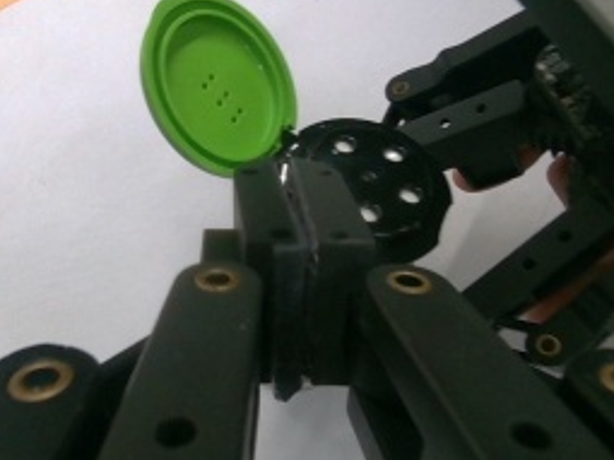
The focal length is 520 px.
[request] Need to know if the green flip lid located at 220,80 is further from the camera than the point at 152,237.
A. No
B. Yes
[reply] A. No
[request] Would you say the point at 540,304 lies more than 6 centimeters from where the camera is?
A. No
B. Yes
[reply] B. Yes
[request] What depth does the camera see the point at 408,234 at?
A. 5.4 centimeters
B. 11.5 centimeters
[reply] B. 11.5 centimeters
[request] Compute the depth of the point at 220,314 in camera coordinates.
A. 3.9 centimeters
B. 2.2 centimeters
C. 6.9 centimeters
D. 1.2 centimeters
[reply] C. 6.9 centimeters
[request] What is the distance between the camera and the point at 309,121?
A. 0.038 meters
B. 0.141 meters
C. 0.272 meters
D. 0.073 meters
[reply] C. 0.272 meters
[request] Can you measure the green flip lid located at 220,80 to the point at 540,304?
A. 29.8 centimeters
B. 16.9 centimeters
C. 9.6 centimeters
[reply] C. 9.6 centimeters
